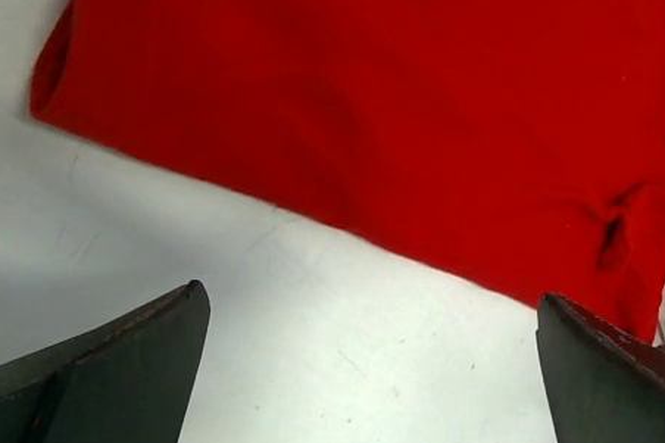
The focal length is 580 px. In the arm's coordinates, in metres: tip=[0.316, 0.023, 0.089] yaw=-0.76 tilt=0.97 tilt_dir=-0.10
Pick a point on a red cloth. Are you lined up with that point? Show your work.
Red cloth: at (475, 74)
Going straight down, the gripper lands at: (207, 231)
Gap right in the image ≈ 0.150 m
Gap up in the image ≈ 0.044 m
Image right, in the arm's axes = (cos(yaw), sin(yaw)) = (cos(-0.76), sin(-0.76)) = (0.725, -0.689)
Image up, in the arm's axes = (-sin(yaw), cos(yaw)) = (0.689, 0.725)
Move = gap right · image right + gap up · image up = 0.150 · (0.725, -0.689) + 0.044 · (0.689, 0.725) = (0.139, -0.071) m
Target = tip + move = (0.316, 0.023) + (0.139, -0.071) = (0.455, -0.048) m
Distance to move = √(0.139² + (-0.071)²) = 0.156 m
Lined up (within 0.02 m)? 0.156 ≥ 0.02, so no
